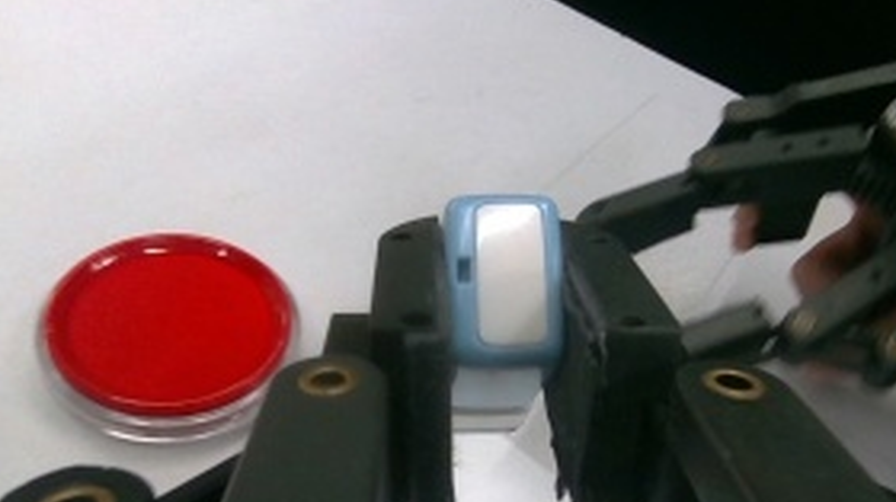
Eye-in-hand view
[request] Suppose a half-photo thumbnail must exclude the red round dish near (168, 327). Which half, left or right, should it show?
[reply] Right.
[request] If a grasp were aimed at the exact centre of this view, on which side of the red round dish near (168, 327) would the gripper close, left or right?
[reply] Right.
